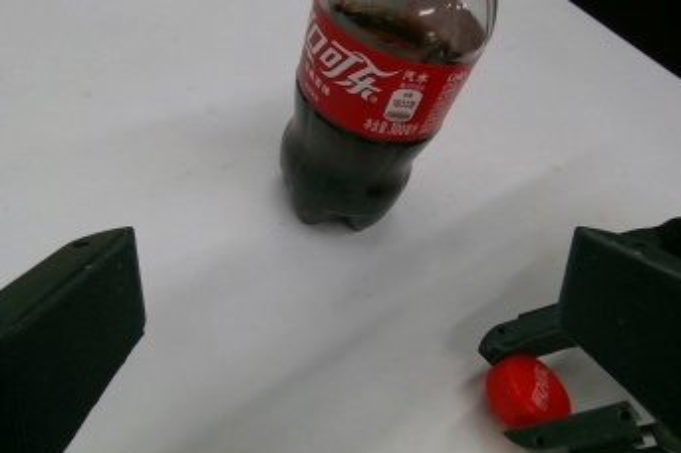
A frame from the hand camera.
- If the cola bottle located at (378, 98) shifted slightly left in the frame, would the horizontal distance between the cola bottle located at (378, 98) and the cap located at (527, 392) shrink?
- no
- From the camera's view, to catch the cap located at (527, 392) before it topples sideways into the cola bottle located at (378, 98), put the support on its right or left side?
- left
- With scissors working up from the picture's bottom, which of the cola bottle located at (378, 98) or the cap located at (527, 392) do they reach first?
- the cap
